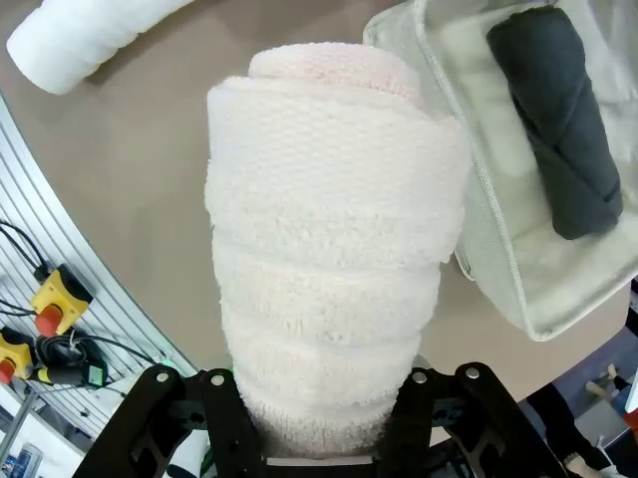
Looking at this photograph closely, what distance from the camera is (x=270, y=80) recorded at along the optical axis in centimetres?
7.2

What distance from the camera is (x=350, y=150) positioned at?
0.068 m

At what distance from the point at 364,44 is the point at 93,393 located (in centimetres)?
73.6

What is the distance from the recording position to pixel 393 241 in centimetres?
7.5

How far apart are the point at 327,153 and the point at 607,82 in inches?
14.22

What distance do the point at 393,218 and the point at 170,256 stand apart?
11.75 inches

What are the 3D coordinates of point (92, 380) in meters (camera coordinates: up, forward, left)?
(-0.229, 0.502, 0.389)

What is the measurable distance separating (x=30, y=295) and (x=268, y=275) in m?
0.644

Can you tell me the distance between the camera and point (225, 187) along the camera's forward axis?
81 millimetres

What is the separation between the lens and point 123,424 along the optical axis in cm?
7.9

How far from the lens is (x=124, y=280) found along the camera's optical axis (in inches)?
13.04

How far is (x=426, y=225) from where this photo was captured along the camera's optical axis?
3.03 inches

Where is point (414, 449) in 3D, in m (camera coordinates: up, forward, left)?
(-0.050, 0.077, -0.023)

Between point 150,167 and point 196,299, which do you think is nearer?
point 150,167

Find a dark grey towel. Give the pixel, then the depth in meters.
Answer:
(558,129), 0.235 meters

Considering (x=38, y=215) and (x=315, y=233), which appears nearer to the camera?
(x=315, y=233)

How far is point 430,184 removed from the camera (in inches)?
2.89

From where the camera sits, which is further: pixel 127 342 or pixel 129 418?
pixel 127 342
